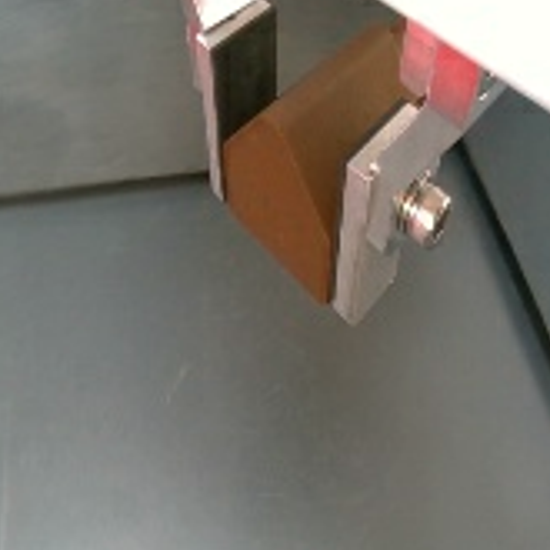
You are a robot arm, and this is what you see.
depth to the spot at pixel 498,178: 0.29 m
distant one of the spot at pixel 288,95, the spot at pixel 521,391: the spot at pixel 521,391
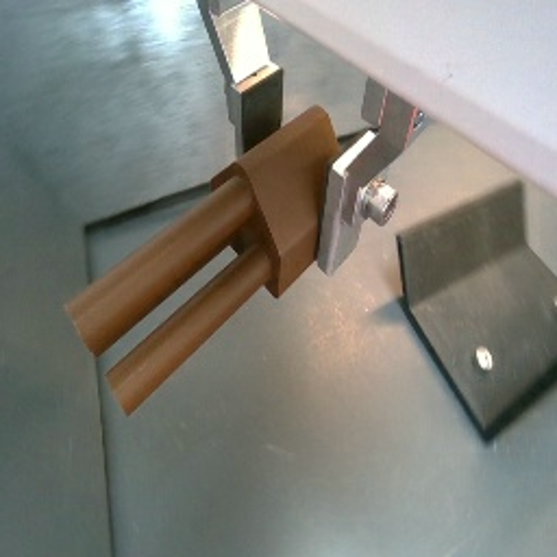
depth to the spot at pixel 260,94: 0.13 m
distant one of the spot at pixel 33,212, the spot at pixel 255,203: the spot at pixel 33,212
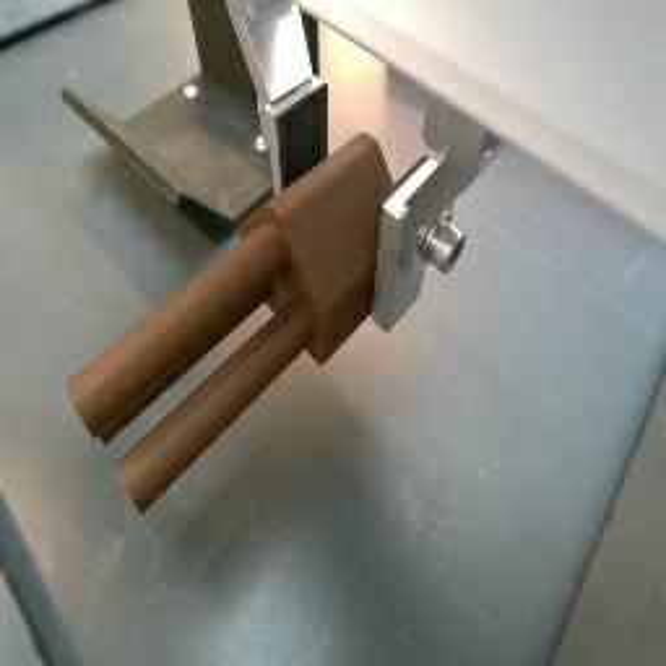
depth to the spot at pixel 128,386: 0.10 m
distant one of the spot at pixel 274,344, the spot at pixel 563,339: the spot at pixel 563,339
